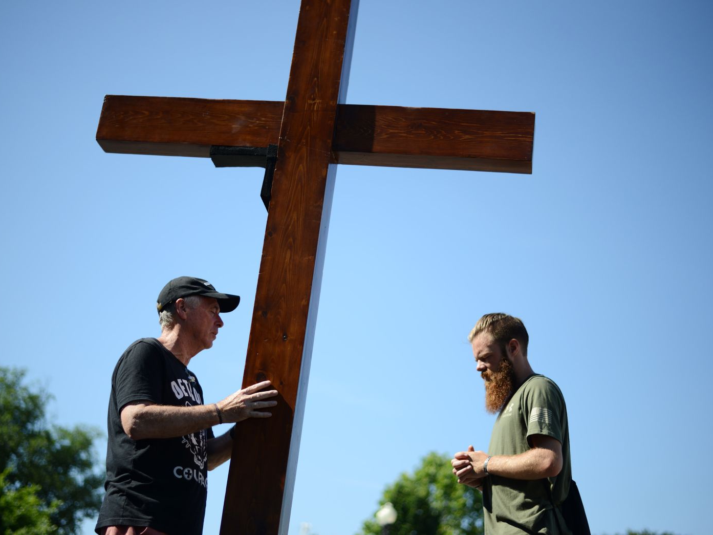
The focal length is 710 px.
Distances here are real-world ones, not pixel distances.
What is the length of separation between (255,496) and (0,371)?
3803 centimetres

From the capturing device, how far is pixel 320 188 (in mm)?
3086

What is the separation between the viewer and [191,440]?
2964mm

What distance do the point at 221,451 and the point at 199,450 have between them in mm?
217

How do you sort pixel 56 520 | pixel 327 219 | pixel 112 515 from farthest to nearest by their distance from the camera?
pixel 56 520 > pixel 327 219 > pixel 112 515

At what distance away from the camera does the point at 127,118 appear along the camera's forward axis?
11.7ft

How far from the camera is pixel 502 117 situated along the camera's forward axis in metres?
3.26

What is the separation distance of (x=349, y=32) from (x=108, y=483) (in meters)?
2.34

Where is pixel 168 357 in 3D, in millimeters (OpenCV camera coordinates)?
(-840, 400, 3150)

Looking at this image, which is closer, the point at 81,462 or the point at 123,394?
the point at 123,394

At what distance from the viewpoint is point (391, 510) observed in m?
13.8

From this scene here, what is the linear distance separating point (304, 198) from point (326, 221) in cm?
17

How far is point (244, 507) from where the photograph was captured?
269 cm

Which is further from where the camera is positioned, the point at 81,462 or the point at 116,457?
the point at 81,462

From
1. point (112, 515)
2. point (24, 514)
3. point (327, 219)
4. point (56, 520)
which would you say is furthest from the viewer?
point (56, 520)

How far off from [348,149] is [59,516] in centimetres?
3549

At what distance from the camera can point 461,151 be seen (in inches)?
128

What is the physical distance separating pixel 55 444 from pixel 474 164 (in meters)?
37.2

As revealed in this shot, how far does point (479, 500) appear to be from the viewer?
119ft

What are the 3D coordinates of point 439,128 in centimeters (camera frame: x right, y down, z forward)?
(39, -65, 330)

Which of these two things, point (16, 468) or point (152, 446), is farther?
point (16, 468)

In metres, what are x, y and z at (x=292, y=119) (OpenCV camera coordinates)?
(-0.30, -0.69, 3.27)

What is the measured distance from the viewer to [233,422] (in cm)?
277
